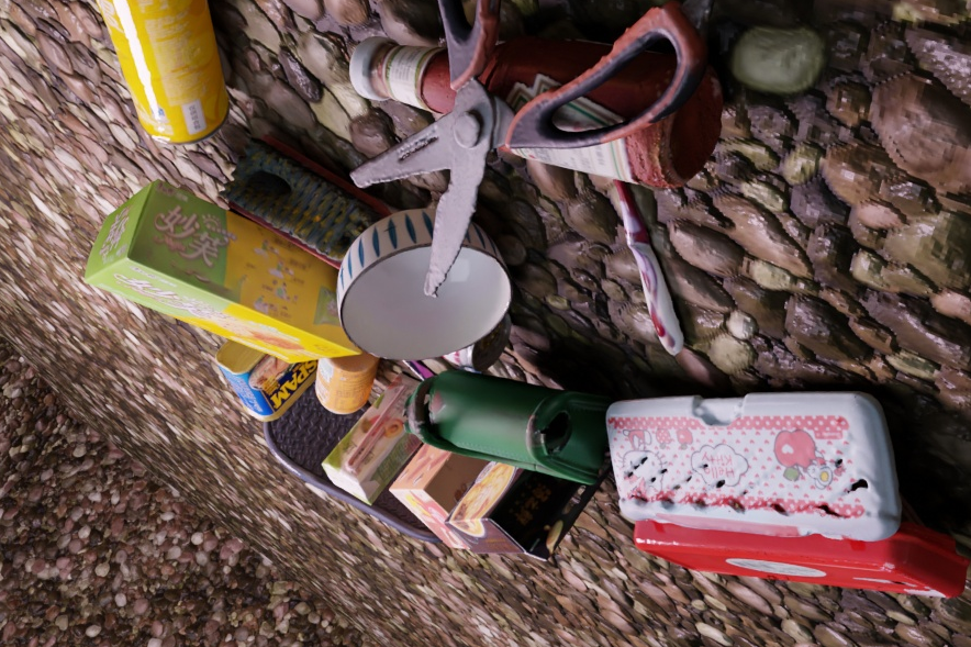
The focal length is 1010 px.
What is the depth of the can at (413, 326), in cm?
76.8
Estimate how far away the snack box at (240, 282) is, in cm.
84.9
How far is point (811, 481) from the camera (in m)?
0.57
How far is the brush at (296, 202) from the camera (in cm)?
75.8
